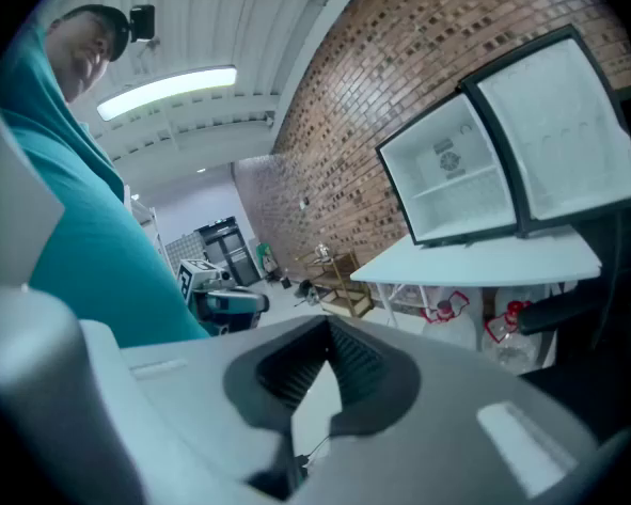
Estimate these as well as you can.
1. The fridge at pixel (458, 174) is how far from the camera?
0.48 m
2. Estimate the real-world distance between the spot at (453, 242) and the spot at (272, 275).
5.12 m
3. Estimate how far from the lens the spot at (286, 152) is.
1.89 m
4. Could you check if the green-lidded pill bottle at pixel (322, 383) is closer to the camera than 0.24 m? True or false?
Green-lidded pill bottle not visible
